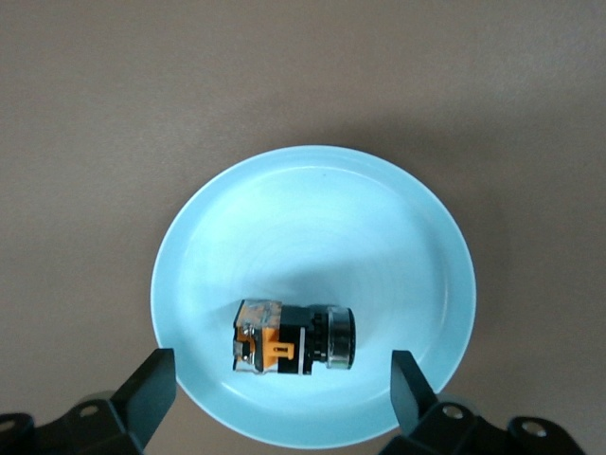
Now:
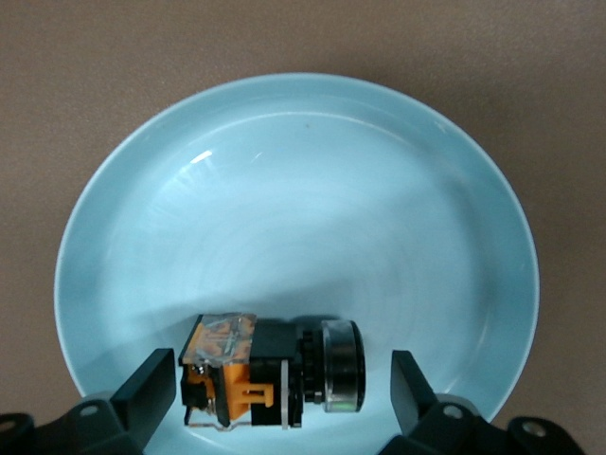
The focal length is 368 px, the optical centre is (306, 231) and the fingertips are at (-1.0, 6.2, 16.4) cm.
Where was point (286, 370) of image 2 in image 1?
[303, 334]
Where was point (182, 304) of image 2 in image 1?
[231, 291]
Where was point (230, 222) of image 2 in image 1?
[268, 236]
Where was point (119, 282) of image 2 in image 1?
[190, 274]
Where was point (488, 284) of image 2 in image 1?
[444, 289]
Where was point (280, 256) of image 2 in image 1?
[301, 260]
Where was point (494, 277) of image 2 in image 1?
[448, 285]
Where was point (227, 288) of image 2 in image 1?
[263, 281]
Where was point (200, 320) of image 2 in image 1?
[243, 303]
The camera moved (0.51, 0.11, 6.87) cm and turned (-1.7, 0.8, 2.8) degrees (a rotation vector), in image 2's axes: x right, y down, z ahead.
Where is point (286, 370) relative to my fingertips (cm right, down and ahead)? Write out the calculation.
Match in image 1: (303, 334)
Lens distortion: small
With the camera's turn undone = (303, 334) rotated by (1.7, -0.8, -2.8) degrees = (303, 322)
Disparity in y = 322 − 370 = -48 px
Pixels from centre = 322 − 231 = 91 px
Depth = (focal length × move down − pixels from centre × move ahead) / disparity = (368 × 0.11 − 91 × 6.87) / (-48) = (40.48 − 625.17) / (-48) = -584.69 / (-48) = 12.2 cm
Right of the camera = (x − centre x) × depth / focal length = (286 − 306) × 12.2 / 368 = -0.7 cm
Down from the camera = (y − centre y) × depth / focal length = (370 − 231) × 12.2 / 368 = 4.6 cm
From the fingertips = (right, down, depth) − fingertips = (-0.7, 4.6, 12.2) − (-1.0, 6.2, 16.4) = (0.3, -1.6, -4.2) cm
Between the fingers? no
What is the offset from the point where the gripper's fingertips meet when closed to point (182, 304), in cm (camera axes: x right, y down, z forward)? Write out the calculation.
Match in image 1: (231, 291)
Lens distortion: small
With the camera's turn undone = (231, 291) rotated by (1.7, -0.8, -2.8) degrees = (229, 284)
Disparity in x = 229 − 182 = 47 px
Pixels from centre = 229 − 306 = -77 px
Depth = (focal length × move right − pixels from centre × move ahead) / disparity = (368 × 0.51 − (-77) × 6.87) / 47 = (187.68 − (-528.99)) / 47 = 716.67 / 47 = 15.2 cm
Right of the camera = (x − centre x) × depth / focal length = (182 − 306) × 15.2 / 368 = -5.1 cm
Down from the camera = (y − centre y) × depth / focal length = (304 − 231) × 15.2 / 368 = 3.0 cm
From the fingertips = (right, down, depth) − fingertips = (-5.1, 3.0, 15.2) − (-1.0, 6.2, 16.4) = (-4.1, -3.2, -1.2) cm
Between the fingers? no
